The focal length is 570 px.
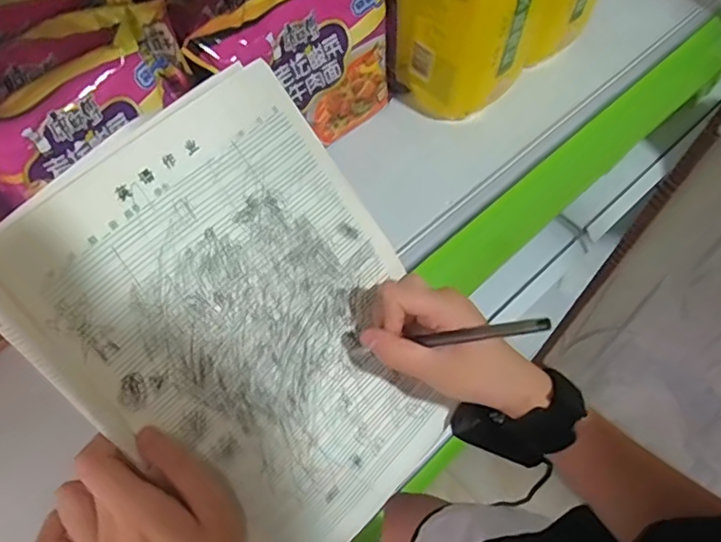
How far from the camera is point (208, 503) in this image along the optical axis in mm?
319

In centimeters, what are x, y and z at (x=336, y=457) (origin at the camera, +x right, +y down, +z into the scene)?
(-1.7, 13.0, 38.9)

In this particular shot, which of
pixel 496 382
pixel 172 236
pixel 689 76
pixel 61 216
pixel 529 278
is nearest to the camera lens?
pixel 61 216

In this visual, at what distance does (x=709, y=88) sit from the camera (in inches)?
42.13

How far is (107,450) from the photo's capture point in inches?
11.67

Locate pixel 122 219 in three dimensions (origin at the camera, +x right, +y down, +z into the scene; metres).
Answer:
(-0.131, -0.028, 0.311)

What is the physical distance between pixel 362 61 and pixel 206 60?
0.127 metres

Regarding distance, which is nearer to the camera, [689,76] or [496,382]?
[496,382]

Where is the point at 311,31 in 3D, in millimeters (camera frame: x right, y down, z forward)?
(-36, -173, 418)

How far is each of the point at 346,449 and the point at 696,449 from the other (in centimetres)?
85.7

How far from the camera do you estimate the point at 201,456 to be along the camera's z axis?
33.7cm

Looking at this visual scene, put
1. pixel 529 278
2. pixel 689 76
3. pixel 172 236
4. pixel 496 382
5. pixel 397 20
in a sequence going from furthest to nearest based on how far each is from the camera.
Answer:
pixel 529 278 > pixel 689 76 > pixel 397 20 > pixel 496 382 > pixel 172 236

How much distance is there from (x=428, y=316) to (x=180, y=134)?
0.604ft

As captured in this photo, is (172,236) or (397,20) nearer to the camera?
(172,236)

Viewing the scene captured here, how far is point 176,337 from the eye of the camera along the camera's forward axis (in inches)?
12.99

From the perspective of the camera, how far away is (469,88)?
48.1 cm

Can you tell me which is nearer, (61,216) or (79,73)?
(61,216)

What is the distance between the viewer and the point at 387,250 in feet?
1.343

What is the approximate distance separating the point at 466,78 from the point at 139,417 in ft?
1.169

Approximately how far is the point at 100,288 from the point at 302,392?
5.68 inches

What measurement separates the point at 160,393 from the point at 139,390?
0.49 inches

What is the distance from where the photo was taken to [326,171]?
38.3 cm

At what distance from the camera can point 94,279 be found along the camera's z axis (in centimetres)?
30.1
